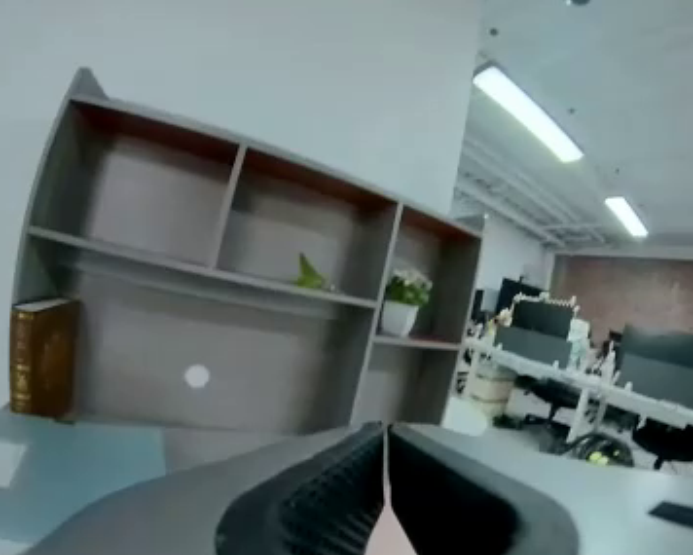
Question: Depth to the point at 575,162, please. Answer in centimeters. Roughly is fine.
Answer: 242

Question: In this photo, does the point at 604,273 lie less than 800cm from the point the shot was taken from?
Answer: Yes.

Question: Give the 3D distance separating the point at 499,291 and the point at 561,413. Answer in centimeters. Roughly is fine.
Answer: 219

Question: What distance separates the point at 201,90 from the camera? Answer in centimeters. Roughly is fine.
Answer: 53

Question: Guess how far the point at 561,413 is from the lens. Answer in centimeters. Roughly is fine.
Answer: 231

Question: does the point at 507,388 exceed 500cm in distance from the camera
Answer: No.

